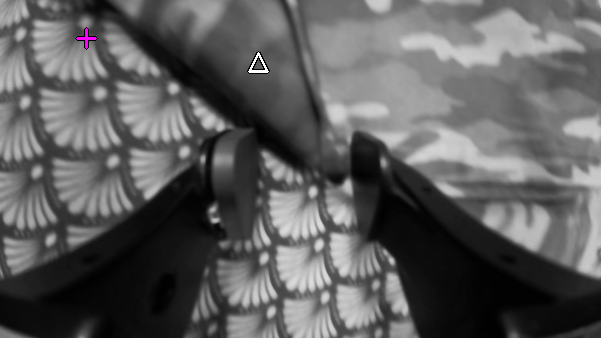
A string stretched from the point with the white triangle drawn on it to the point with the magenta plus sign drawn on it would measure 7.4cm.
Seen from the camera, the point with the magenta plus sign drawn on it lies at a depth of 10.8cm.
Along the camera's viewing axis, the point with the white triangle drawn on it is 10.3cm out.
